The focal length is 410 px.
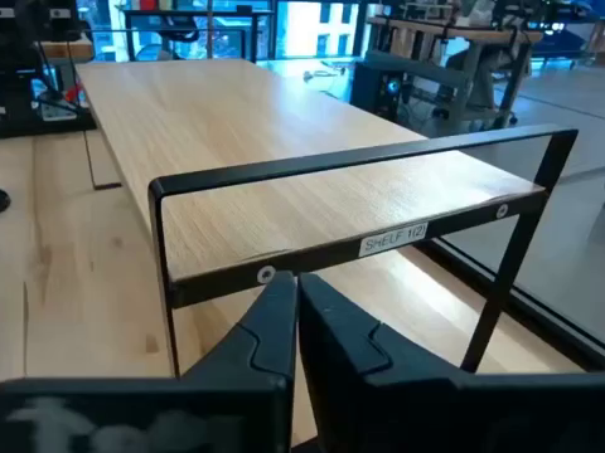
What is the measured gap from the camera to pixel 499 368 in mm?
316

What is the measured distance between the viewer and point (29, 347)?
0.902 feet

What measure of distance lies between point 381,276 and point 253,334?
33.1 cm

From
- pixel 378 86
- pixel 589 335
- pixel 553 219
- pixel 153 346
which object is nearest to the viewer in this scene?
pixel 153 346

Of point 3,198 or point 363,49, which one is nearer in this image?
point 3,198

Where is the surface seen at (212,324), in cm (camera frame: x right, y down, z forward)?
(-7.1, 7.7, 31.9)

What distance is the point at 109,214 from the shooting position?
1.450 feet

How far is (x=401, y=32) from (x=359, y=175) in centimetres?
340.6

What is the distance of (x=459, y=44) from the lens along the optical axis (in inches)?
121.37

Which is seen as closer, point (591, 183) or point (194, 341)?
point (194, 341)

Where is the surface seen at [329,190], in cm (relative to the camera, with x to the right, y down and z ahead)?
(1.4, -1.9, 21.7)

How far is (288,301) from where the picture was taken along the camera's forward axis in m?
0.086

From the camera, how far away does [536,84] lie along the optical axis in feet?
12.222

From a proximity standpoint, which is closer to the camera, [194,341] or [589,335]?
[194,341]

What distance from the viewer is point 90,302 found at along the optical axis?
32.1 cm

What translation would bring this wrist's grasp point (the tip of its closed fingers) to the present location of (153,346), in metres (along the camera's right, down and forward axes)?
(-0.110, 0.070, 0.182)

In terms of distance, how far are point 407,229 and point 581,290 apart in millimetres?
1950

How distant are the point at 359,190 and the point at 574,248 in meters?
2.222

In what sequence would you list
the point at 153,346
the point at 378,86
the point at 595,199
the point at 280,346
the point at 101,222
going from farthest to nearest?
the point at 378,86 → the point at 595,199 → the point at 101,222 → the point at 153,346 → the point at 280,346

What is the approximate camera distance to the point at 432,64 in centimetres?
303.7

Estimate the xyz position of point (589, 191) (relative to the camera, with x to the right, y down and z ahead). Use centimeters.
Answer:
(172.7, -20.9, 262.5)

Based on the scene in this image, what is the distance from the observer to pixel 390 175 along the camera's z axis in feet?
0.781

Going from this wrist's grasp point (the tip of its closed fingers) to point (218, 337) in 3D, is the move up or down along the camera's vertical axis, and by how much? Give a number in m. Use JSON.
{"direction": "down", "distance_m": 0.066}

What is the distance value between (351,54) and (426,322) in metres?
3.678

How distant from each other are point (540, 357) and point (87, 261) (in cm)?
39.1

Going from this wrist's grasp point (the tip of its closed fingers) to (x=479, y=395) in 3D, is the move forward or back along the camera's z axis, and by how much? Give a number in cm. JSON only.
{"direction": "back", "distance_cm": 7.4}

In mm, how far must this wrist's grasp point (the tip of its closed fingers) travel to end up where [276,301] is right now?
25
